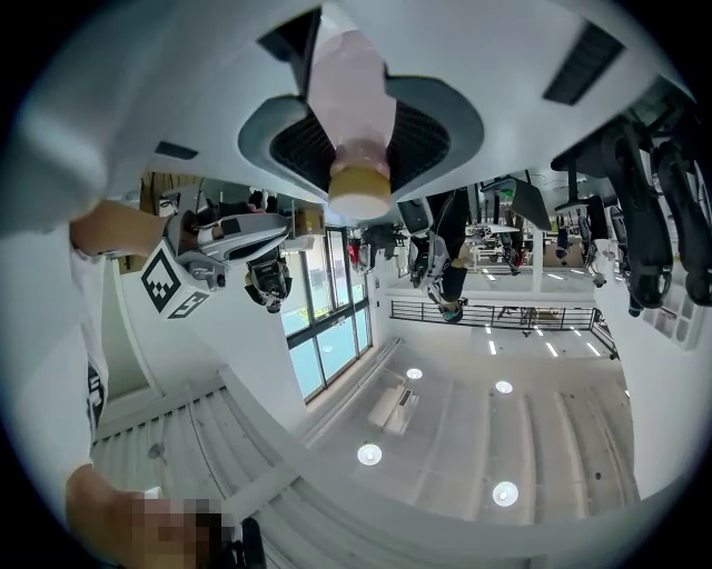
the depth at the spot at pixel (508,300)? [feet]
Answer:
About 12.9 feet
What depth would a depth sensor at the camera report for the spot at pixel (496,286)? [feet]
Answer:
About 15.5 feet
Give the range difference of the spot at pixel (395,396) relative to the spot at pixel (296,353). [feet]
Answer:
About 2.6 feet
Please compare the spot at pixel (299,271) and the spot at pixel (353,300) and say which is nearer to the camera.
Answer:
The spot at pixel (299,271)
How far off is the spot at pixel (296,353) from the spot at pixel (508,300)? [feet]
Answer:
About 19.5 feet
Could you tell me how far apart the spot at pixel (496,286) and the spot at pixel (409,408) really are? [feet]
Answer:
About 15.5 feet
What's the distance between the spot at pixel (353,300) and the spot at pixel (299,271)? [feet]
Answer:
About 6.7 feet
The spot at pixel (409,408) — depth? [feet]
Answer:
About 12.4 feet
